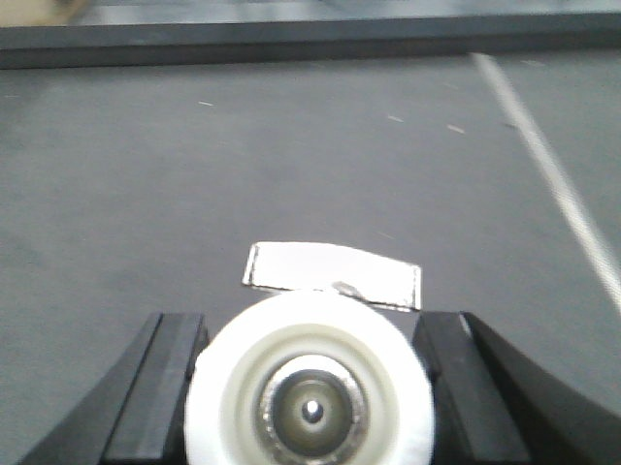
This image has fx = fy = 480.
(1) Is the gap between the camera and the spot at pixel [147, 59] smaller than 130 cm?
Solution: yes
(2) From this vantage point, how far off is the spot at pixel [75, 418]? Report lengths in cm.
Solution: approximately 7.5 cm
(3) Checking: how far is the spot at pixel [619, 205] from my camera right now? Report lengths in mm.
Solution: approximately 687 mm
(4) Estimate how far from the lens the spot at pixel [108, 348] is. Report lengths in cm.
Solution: approximately 51.9 cm
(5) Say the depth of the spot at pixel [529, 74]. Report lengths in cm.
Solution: approximately 87.4 cm
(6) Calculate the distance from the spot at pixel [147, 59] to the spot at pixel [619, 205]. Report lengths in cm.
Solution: approximately 79.7 cm
